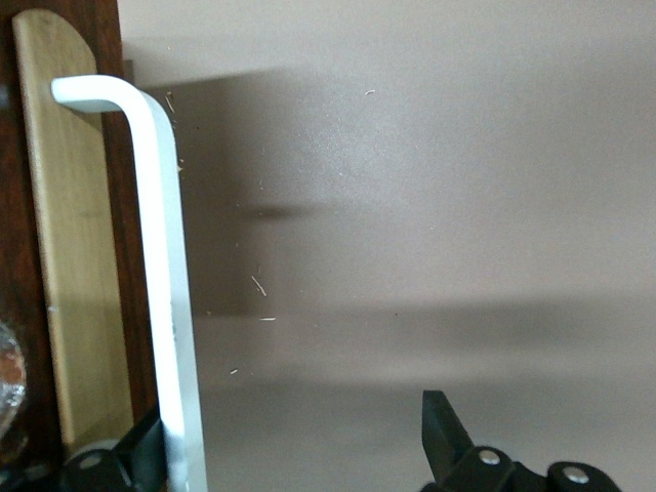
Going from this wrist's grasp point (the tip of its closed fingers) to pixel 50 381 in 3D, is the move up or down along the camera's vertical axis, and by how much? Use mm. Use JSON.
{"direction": "up", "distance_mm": 20}

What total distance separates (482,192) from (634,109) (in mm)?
98

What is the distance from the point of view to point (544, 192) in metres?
0.244

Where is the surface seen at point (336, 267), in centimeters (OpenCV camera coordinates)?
(0.4, 1.1, 26.7)

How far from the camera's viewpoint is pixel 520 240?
0.815 ft

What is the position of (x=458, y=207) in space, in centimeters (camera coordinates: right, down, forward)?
(8.1, -2.7, 25.2)

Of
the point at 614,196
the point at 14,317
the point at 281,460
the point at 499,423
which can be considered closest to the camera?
the point at 14,317

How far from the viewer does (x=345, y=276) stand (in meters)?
0.267

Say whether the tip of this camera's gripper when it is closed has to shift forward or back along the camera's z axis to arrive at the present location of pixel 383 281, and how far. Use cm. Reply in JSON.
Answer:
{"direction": "forward", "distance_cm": 9.9}

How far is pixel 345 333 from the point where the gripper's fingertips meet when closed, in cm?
10.8

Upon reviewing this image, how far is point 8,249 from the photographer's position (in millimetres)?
118

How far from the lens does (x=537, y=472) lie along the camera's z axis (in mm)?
260

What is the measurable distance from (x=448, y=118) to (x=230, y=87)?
0.477ft

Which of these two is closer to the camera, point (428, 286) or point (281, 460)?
point (428, 286)

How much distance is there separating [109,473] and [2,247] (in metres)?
0.072

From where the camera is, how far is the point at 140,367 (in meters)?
0.158

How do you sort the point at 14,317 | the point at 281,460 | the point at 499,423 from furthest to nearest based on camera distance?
the point at 281,460 > the point at 499,423 > the point at 14,317

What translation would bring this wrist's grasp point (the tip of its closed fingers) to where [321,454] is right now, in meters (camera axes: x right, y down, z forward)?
(0.003, 0.083, 0.117)

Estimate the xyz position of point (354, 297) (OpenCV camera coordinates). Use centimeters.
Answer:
(1.5, 3.2, 26.7)

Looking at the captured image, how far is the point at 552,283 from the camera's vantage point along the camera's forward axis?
0.248 meters

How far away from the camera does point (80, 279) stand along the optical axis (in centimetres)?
13.5

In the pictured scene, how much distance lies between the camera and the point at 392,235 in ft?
0.853

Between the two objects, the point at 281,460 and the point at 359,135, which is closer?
the point at 359,135

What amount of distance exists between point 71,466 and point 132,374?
52 mm

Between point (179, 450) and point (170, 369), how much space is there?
2.7 centimetres

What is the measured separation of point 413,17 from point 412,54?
0.022 metres

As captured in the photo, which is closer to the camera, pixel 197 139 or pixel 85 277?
pixel 85 277
